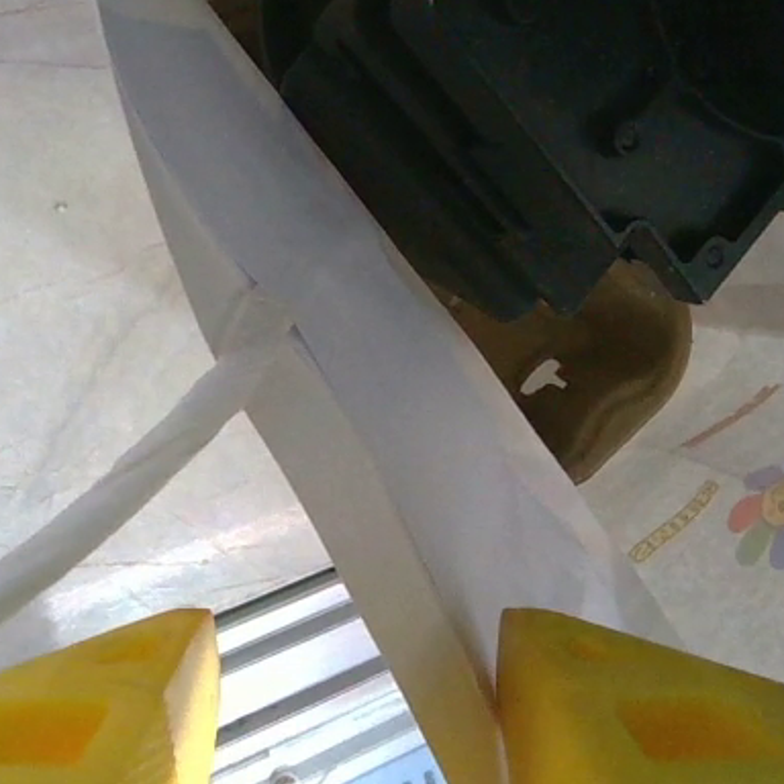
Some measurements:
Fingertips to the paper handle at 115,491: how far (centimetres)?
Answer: 23.7 cm from the fingertips.
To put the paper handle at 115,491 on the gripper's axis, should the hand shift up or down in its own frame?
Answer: Go down.
